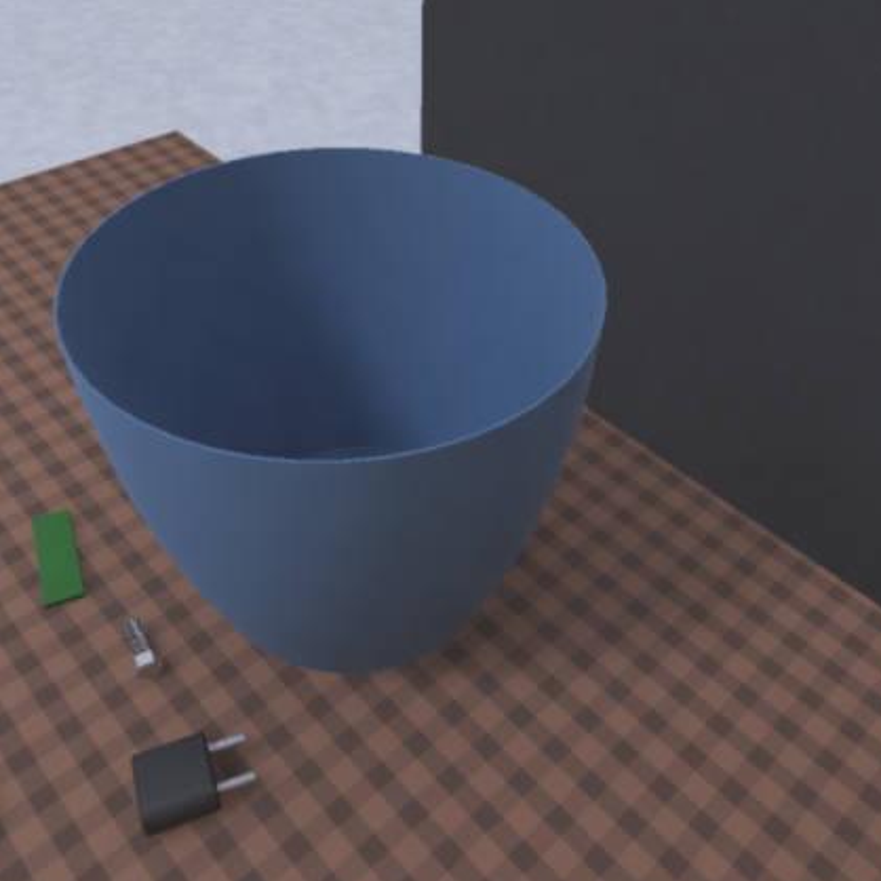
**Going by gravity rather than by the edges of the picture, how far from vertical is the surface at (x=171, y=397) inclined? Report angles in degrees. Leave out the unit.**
11

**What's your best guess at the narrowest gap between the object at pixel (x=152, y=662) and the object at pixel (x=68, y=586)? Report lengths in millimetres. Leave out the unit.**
34

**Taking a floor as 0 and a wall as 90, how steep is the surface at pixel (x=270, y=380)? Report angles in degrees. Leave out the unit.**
76

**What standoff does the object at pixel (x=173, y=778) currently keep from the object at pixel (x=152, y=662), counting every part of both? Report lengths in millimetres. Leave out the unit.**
41

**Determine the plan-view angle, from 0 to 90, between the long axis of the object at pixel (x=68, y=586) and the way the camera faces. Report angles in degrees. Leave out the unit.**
25

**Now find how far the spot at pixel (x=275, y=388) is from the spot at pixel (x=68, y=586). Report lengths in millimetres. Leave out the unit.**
150

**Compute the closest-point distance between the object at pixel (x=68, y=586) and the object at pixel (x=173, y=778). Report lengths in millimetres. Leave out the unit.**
103

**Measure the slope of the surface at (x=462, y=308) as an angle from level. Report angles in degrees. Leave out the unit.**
81

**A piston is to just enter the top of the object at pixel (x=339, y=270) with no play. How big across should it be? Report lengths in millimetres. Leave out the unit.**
215

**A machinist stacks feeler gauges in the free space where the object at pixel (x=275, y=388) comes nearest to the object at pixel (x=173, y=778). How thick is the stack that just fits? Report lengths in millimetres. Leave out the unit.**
38

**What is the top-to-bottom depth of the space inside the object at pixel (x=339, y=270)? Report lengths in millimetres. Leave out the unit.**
179

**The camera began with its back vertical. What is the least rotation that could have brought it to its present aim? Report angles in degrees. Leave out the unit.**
45

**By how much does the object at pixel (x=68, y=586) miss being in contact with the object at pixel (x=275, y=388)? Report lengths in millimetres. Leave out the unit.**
60

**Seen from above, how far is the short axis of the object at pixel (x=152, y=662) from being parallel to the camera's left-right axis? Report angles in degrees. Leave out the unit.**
30

